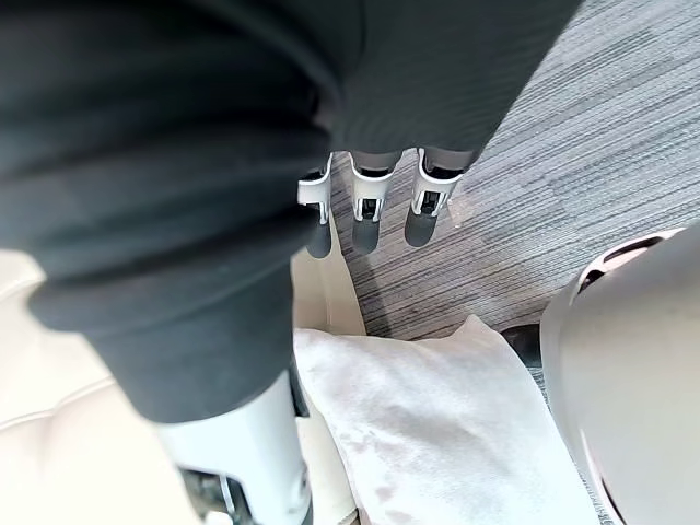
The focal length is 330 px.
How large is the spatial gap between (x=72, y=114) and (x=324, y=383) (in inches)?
11.89

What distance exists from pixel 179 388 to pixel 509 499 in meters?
0.355

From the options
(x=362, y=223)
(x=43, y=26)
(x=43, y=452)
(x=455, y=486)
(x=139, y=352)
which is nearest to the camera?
(x=43, y=26)

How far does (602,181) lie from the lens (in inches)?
21.10

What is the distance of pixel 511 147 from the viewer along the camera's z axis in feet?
1.997

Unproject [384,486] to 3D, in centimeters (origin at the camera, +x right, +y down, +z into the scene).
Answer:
(3.6, 17.0, 26.8)

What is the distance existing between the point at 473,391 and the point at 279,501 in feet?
1.091

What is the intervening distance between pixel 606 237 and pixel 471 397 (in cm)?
37.6

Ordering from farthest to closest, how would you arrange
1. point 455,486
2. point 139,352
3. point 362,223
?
point 455,486
point 362,223
point 139,352

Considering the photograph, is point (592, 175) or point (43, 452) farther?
point (592, 175)

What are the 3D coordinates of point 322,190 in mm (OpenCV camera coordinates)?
(-7, -34, 133)

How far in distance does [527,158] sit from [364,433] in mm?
561

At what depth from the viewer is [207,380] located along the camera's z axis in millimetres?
60

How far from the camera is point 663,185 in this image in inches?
19.72

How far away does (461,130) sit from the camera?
3.15 inches

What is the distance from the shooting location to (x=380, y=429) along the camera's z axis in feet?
0.943

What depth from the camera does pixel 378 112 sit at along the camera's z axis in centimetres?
7.0

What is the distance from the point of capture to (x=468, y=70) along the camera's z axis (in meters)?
0.062

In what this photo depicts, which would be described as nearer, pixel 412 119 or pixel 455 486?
pixel 412 119

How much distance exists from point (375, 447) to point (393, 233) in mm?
462

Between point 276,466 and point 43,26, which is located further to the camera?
point 276,466

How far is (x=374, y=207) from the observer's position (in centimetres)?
16.3

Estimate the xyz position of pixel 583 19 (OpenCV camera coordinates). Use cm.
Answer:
(44.9, -47.5, 59.9)
